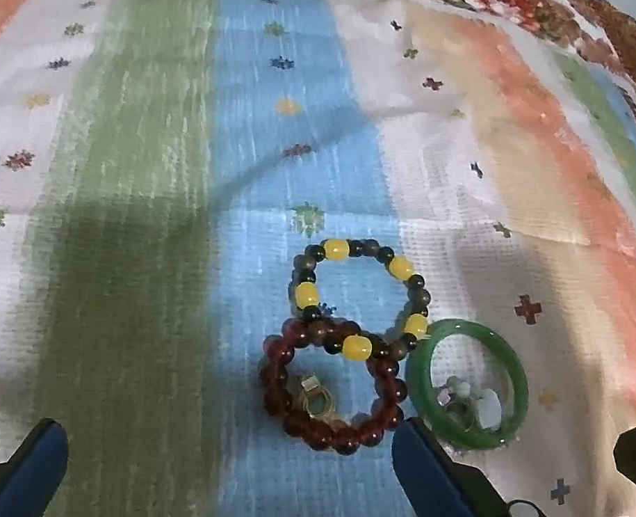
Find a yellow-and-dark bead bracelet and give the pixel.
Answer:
[400, 266]

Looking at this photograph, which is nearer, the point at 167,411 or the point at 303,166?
the point at 167,411

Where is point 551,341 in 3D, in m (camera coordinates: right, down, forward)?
(0.157, 0.049, 0.249)

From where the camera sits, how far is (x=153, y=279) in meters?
0.208

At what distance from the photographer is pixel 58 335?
176 millimetres

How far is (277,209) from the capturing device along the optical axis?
9.73 inches

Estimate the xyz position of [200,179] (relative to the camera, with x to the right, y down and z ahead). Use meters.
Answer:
(-0.069, -0.049, 0.249)

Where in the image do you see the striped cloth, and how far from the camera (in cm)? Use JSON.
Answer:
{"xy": [153, 196], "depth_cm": 23.5}

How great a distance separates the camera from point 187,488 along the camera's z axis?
157 millimetres

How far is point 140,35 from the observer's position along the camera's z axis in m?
0.323

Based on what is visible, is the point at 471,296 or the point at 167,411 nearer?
the point at 167,411

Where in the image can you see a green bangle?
(511, 364)

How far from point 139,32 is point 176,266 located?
9.98 inches

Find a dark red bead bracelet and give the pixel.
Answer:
[283, 398]

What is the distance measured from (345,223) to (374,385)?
9.7 cm

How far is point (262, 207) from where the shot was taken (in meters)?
0.246

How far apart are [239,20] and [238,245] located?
265mm

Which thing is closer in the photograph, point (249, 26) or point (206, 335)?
point (206, 335)

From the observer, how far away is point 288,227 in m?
0.242

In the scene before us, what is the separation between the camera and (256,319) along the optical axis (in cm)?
21.0

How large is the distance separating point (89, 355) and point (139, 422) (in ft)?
0.135
